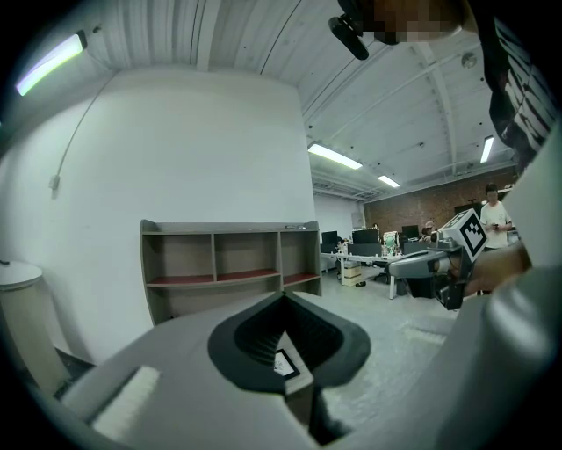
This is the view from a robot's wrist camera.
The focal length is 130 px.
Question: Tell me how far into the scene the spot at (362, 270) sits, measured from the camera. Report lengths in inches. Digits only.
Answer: 146.8

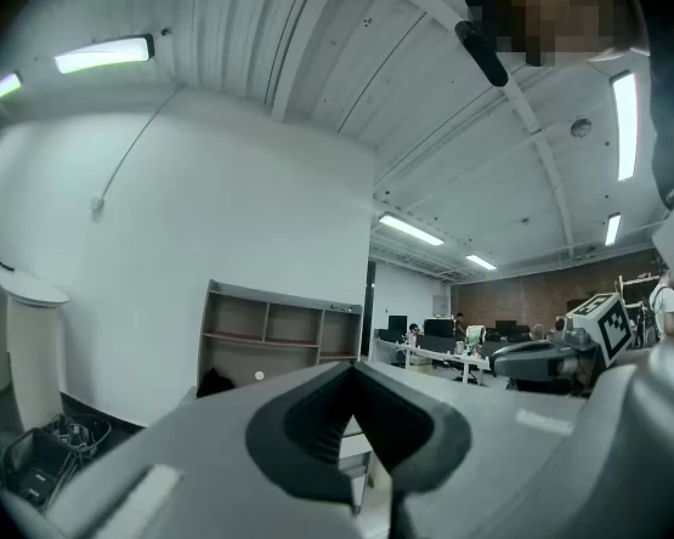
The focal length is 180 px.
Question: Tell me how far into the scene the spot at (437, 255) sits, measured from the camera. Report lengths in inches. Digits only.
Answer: 156.9

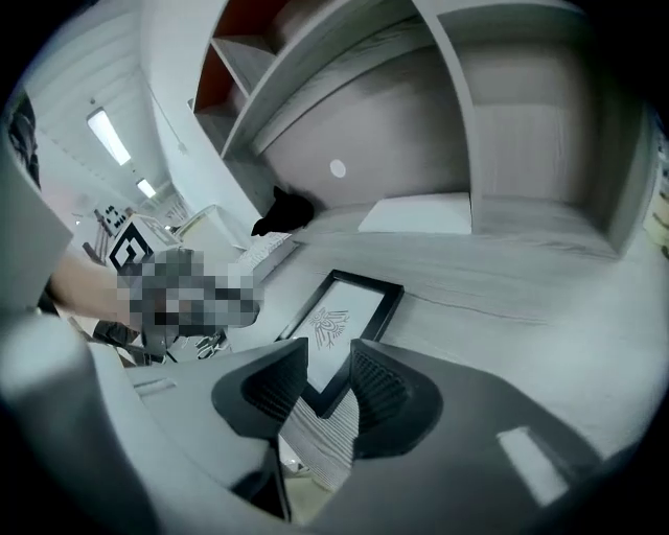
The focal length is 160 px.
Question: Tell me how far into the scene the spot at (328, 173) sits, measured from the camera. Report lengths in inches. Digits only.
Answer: 16.0

